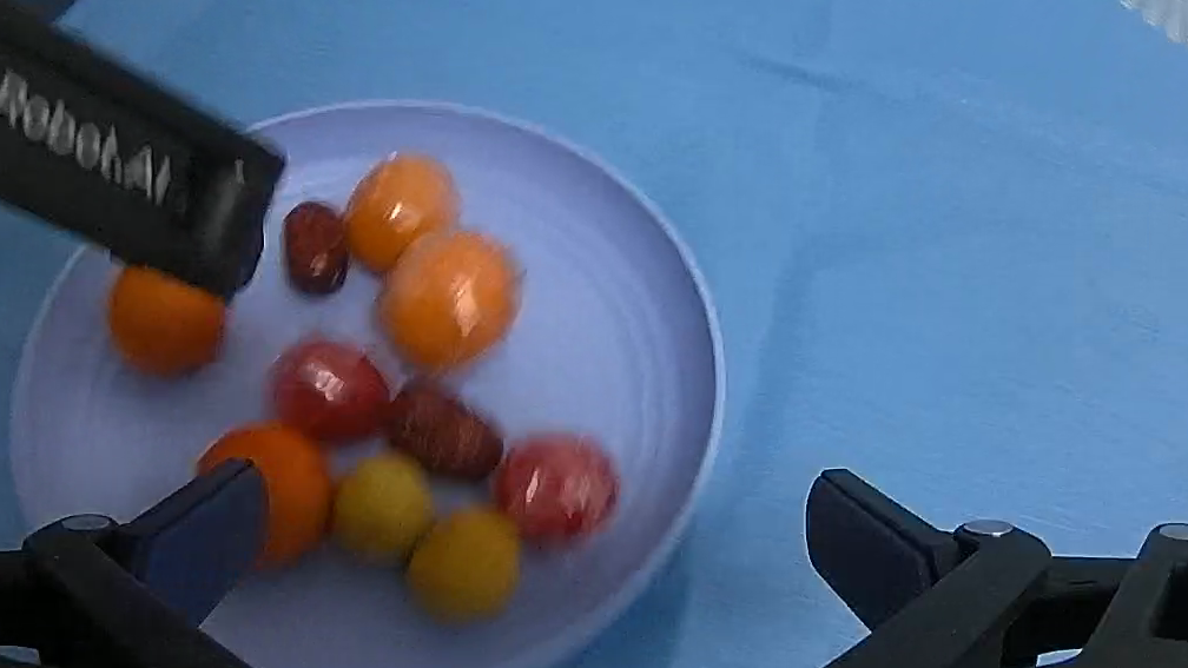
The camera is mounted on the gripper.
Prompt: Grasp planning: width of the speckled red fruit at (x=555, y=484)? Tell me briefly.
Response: About 3.1 cm across.

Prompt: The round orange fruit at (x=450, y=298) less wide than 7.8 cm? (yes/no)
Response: yes

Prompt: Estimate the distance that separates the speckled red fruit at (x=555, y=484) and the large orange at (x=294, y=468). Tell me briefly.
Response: My estimate is 6.5 cm.

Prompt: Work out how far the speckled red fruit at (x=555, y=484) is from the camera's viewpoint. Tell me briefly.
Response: I'd say 21.0 cm.

